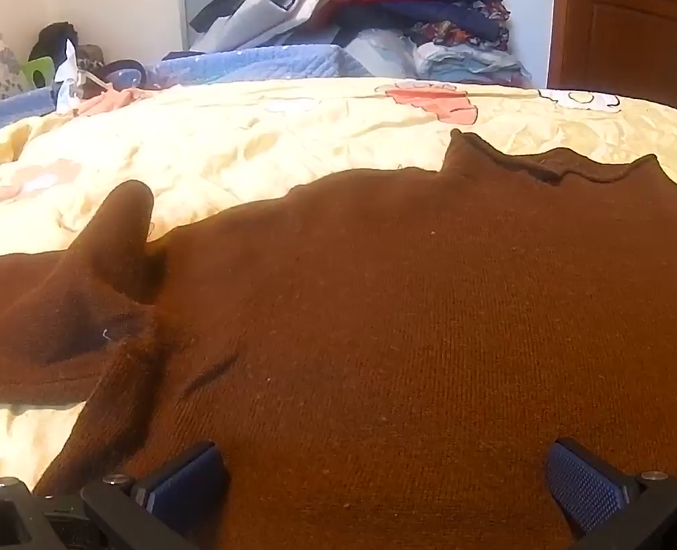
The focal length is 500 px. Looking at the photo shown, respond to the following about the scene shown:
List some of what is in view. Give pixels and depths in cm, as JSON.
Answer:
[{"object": "yellow floral bed cover", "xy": [326, 128], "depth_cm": 41.8}, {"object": "small brown knit sweater", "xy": [426, 317], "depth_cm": 18.6}]

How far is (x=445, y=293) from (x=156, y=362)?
0.375 ft

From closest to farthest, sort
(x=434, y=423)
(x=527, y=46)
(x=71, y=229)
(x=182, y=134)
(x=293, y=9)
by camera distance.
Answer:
1. (x=434, y=423)
2. (x=71, y=229)
3. (x=182, y=134)
4. (x=293, y=9)
5. (x=527, y=46)

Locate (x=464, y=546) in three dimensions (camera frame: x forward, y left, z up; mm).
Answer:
(111, -31, -68)

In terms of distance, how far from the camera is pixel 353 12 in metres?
1.73

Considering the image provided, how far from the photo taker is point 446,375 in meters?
0.16

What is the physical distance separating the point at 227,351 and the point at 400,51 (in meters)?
1.86

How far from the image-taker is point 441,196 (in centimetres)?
27.7

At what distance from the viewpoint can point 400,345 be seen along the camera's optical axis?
175 mm

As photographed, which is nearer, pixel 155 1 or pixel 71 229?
pixel 71 229

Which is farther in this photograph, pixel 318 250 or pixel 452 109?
pixel 452 109

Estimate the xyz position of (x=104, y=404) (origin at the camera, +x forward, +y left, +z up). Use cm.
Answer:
(15.2, 7.9, -4.1)

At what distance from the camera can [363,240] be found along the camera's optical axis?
237 mm

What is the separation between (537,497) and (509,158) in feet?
0.82

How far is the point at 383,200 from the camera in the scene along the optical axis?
0.28 metres

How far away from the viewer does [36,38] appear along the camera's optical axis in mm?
2227

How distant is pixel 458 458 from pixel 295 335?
3.03 inches

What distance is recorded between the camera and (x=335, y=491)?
128 millimetres
